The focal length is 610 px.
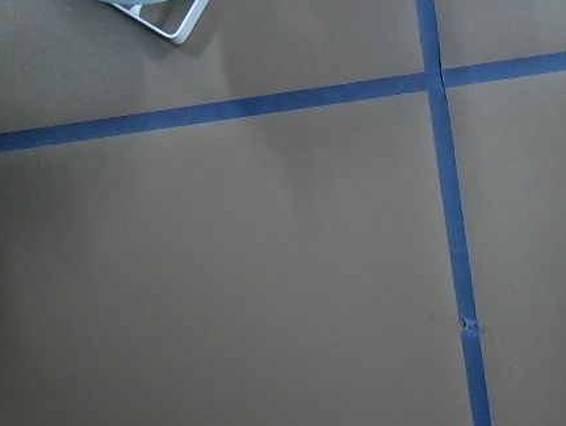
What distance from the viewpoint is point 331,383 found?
332mm

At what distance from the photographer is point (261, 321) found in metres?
0.334

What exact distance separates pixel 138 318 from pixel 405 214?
0.156 m

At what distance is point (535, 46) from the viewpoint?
32.1 cm

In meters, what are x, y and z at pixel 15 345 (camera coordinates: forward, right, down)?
(0.344, -0.146, 0.072)

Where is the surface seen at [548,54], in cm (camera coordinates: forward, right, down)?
(32.1, 14.3, -8.5)

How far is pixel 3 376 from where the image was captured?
0.345 metres

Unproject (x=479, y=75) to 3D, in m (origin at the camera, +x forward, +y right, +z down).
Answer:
(0.324, 0.106, -0.074)

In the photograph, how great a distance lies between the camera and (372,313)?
33.0 cm

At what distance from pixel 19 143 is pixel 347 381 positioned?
0.220m

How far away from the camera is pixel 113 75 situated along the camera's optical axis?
13.31 inches

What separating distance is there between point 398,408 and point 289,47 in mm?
204

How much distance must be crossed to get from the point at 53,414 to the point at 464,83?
0.288 m

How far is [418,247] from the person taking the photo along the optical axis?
1.074 feet

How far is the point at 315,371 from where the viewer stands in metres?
0.332

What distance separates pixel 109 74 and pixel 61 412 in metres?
0.186

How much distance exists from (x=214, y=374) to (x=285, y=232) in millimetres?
87

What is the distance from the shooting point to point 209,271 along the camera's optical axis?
0.336 metres
